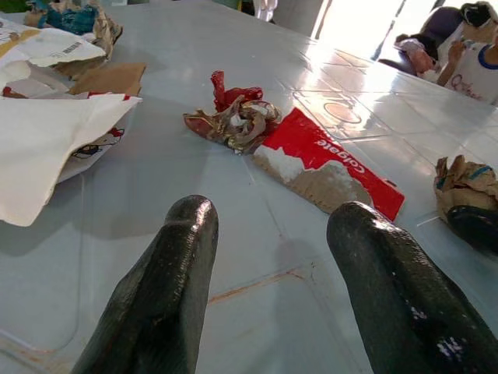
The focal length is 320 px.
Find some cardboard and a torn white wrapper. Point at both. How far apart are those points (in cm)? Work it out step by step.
Cardboard: pixel (469, 183), depth: about 23.5 cm
Torn white wrapper: pixel (42, 130), depth: about 15.3 cm
Gap in the image plane: about 26.6 cm
Depth gap = 23.5 - 15.3 = 8.2 cm
Distance = sqrt(gap in the image plane^2 + depth gap^2) = sqrt(26.6^2 + 8.2^2) = 27.8 cm
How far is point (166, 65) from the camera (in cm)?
34.8
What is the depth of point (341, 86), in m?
0.465
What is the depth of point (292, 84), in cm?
41.0
